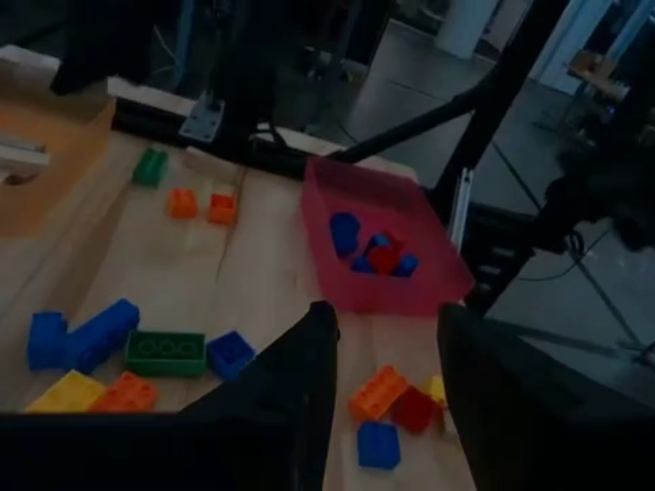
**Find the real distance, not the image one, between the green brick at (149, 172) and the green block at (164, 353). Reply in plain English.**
0.29 metres or so.

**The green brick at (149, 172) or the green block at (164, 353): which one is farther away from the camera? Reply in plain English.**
The green brick is the more distant one.

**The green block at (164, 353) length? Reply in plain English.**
0.06 metres, roughly.

